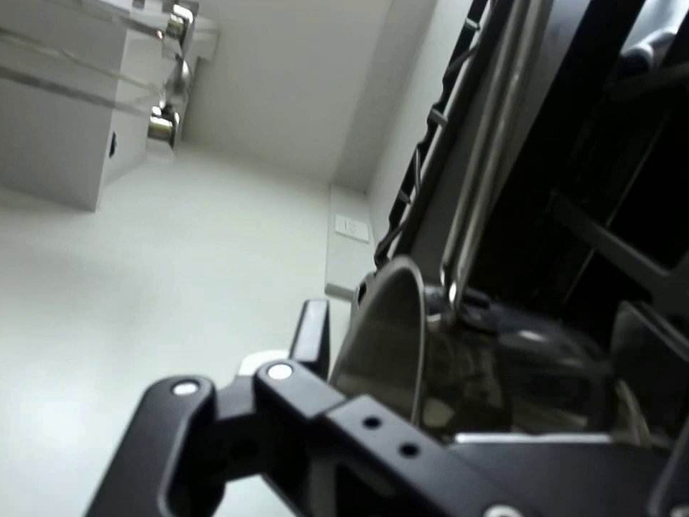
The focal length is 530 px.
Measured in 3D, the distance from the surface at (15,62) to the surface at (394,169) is 73.2 cm.
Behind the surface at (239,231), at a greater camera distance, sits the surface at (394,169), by 18.2 cm.
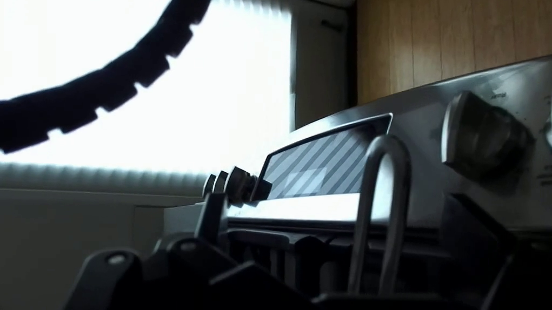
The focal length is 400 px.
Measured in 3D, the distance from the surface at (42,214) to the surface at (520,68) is 144.2 cm.
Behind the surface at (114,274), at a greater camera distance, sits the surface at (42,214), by 122.1 cm.
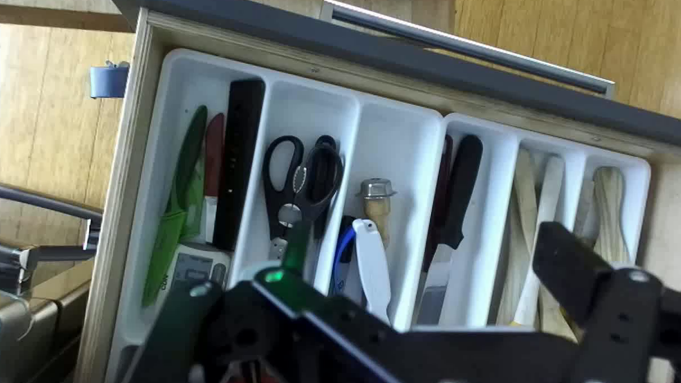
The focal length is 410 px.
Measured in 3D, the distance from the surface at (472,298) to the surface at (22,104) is 119.2 cm.
